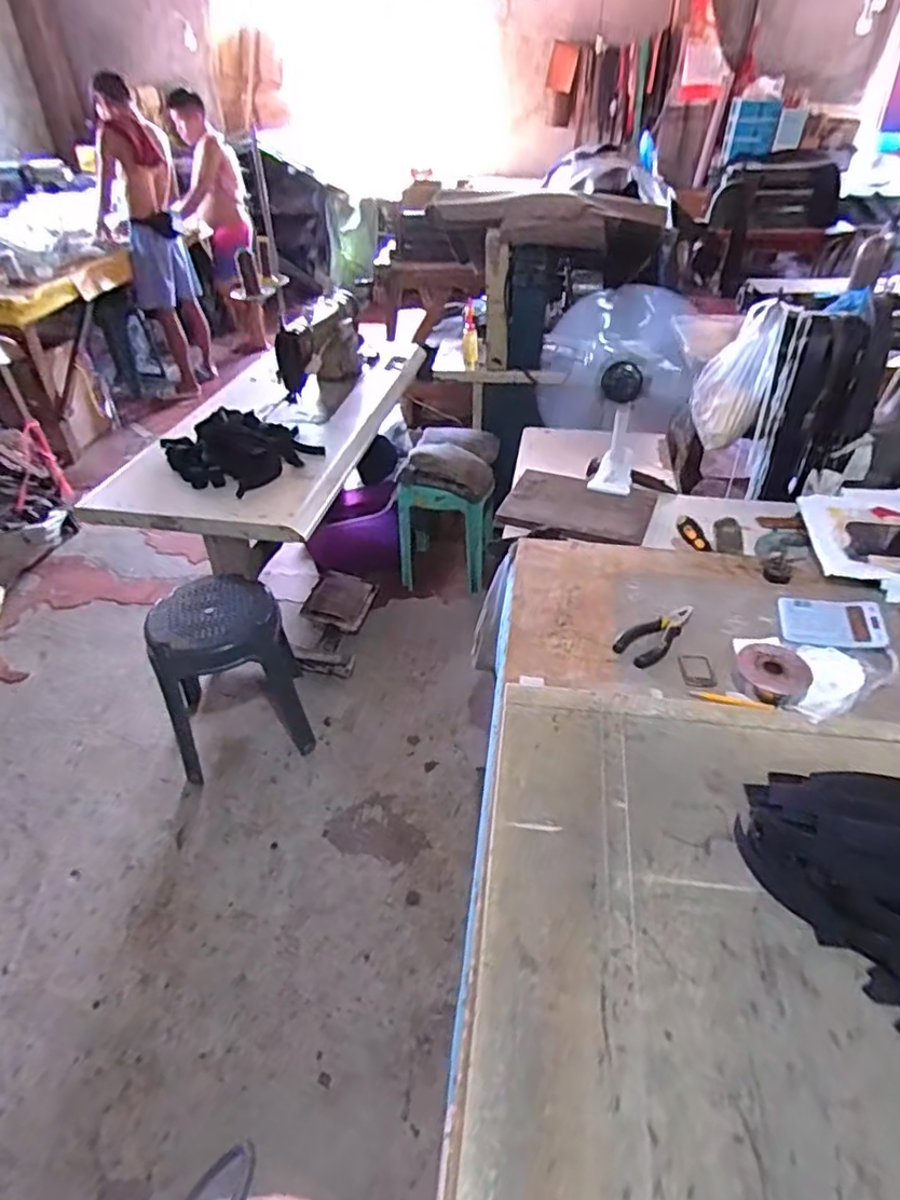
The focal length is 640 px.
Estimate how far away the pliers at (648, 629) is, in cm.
95.9
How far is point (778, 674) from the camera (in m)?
0.871
